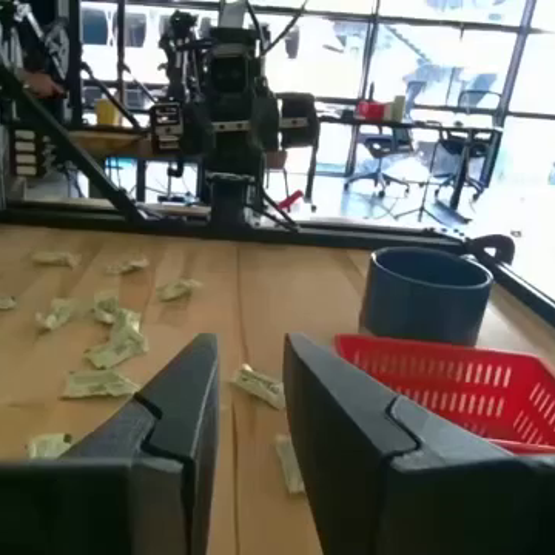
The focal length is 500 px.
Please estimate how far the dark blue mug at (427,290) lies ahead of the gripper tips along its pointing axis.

Something like 29 cm.

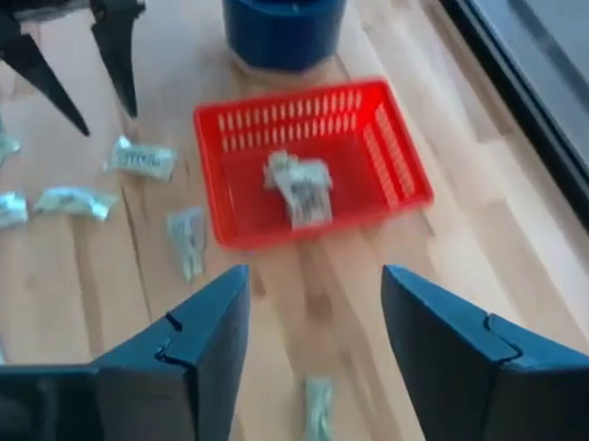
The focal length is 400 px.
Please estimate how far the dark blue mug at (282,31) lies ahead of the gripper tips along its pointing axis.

Something like 25 cm.

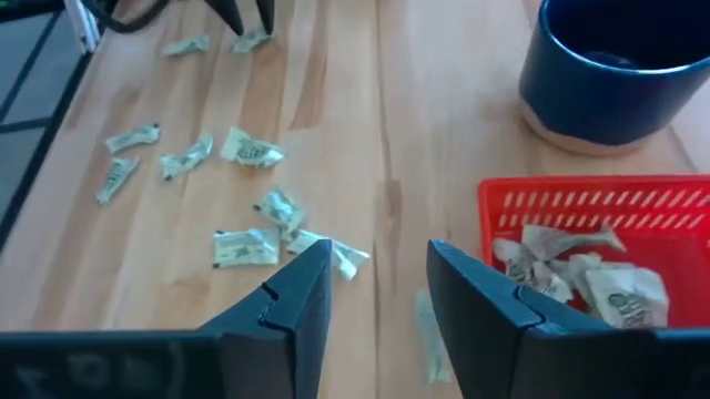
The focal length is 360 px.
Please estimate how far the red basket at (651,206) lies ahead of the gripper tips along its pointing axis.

Something like 10 cm.

